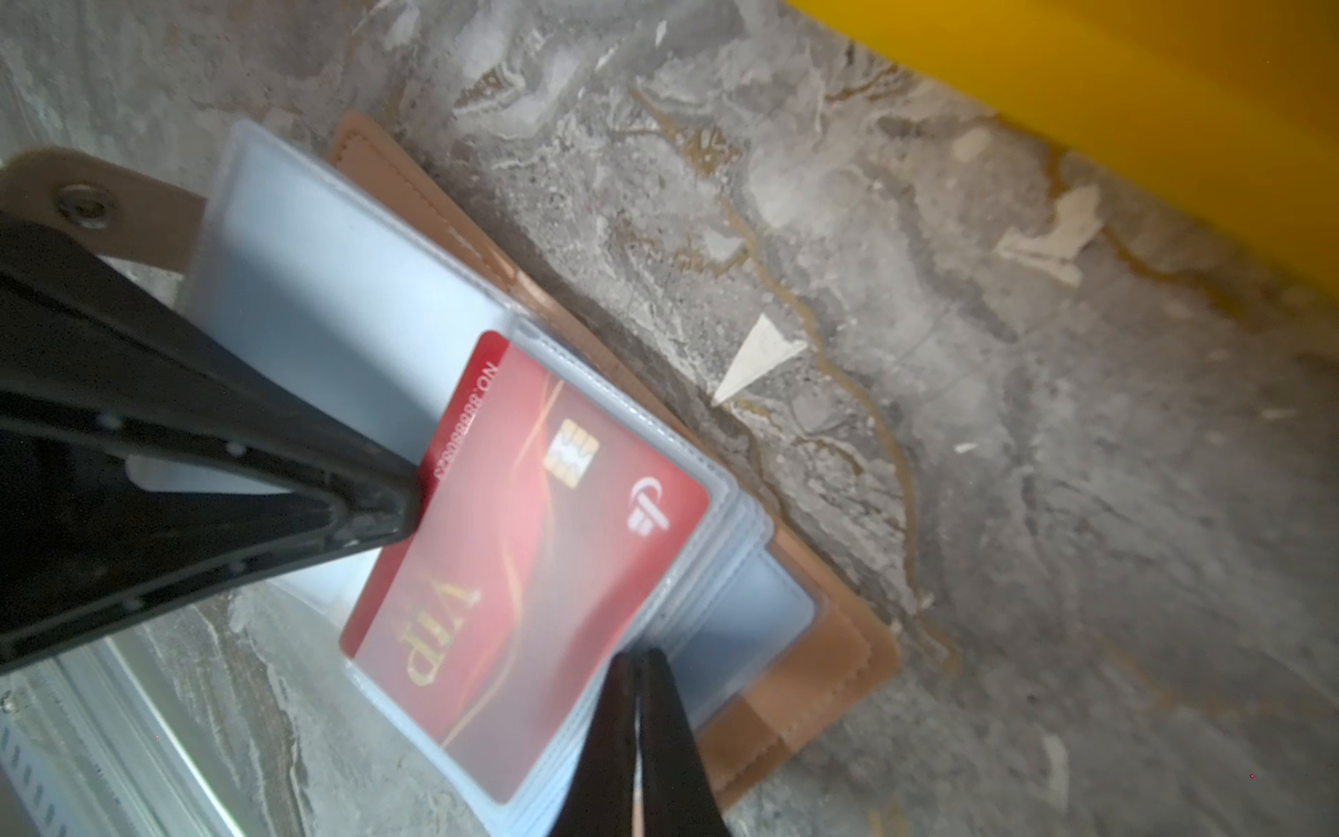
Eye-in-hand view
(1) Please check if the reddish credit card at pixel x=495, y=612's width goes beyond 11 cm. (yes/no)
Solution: No
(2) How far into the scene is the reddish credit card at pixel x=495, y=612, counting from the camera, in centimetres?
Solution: Around 9.6 cm
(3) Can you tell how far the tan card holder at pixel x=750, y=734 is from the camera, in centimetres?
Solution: Around 9.6 cm
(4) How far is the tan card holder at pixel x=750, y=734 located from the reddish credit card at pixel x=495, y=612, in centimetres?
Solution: Around 5.8 cm
